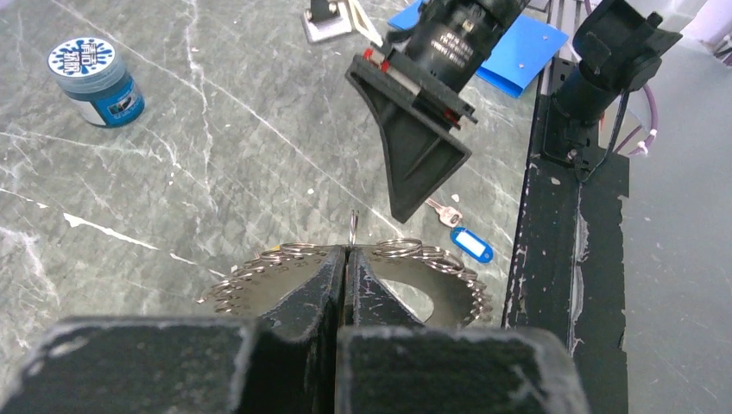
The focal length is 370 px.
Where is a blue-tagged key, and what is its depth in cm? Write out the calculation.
Pixel: (469, 241)
Opposite edges: (453, 230), (491, 259)
Size in pixels = √((491 - 453)² + (259 - 230)²) = 48 px
Real size ≈ 4.8 cm
Distance from the camera = focal length × real size / size in pixels = 370 × 4.8 / 48 = 37.0 cm
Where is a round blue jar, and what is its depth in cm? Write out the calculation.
Pixel: (87, 66)
Opposite edges: (71, 101), (123, 62)
Size in pixels = √((123 - 71)² + (101 - 62)²) = 65 px
Real size ≈ 6.5 cm
Distance from the camera = focal length × real size / size in pixels = 370 × 6.5 / 65 = 37.0 cm
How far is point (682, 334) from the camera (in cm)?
36.5
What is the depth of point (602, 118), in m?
0.502
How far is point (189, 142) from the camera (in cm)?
41.4
